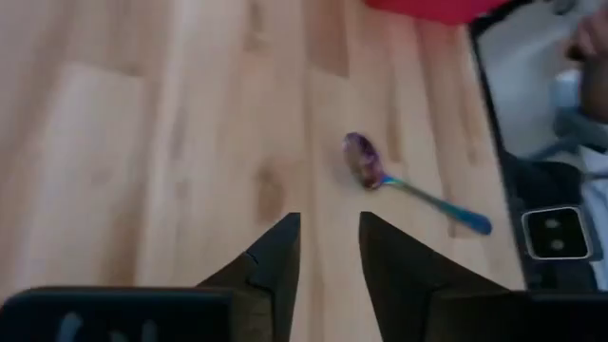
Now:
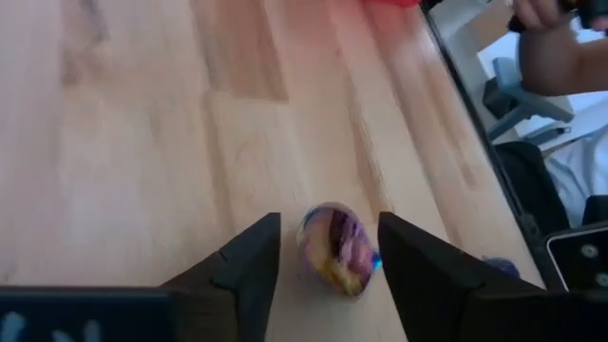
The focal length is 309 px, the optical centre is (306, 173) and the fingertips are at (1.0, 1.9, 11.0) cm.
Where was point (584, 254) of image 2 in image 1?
[547, 225]
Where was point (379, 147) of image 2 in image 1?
[404, 121]
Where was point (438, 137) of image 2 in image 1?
[454, 127]
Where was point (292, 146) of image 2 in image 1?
[347, 105]
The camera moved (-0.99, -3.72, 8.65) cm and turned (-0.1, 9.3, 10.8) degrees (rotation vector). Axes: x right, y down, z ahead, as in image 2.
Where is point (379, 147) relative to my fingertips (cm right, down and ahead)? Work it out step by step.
Same point in image 1: (404, 121)
Lens distortion: small
Corrected for the turn = (404, 121) rotated by (0.1, -9.3, -10.8) degrees = (340, 110)
Shift in x = 340 - 379 = -39 px
Pixels from centre = 340 - 306 = 34 px
Depth = (focal length · move right - pixels from centre · move ahead) / shift = (309 · (-0.99) - 34 · 8.65) / (-39) = (-305.91 - 294.1) / (-39) = -600.01 / (-39) = 15.4 cm
Right of the camera = (x - centre x) · depth / focal length = (379 - 306) · 15.4 / 309 = 3.6 cm
Down from the camera = (y - centre y) · depth / focal length = (147 - 173) · 15.4 / 309 = -1.3 cm
Offset = (right, down, depth) - fingertips = (3.6, -1.3, 15.4) - (1.0, 1.9, 11.0) = (2.6, -3.2, 4.4) cm
Is that point where the fingertips would close? no
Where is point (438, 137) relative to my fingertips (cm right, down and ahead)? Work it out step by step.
Same point in image 1: (454, 127)
Lens distortion: small
Corrected for the turn = (454, 127) rotated by (0.1, -9.3, -10.8) degrees = (386, 108)
Shift in x = 386 - 438 = -52 px
Pixels from centre = 386 - 306 = 80 px
Depth = (focal length · move right - pixels from centre · move ahead) / shift = (309 · (-0.99) - 80 · 8.65) / (-52) = (-305.91 - 692) / (-52) = -997.91 / (-52) = 19.2 cm
Right of the camera = (x - centre x) · depth / focal length = (438 - 306) · 19.2 / 309 = 8.2 cm
Down from the camera = (y - centre y) · depth / focal length = (137 - 173) · 19.2 / 309 = -2.2 cm
Offset = (right, down, depth) - fingertips = (8.2, -2.2, 19.2) - (1.0, 1.9, 11.0) = (7.2, -4.1, 8.2) cm
Is that point where the fingertips would close? no
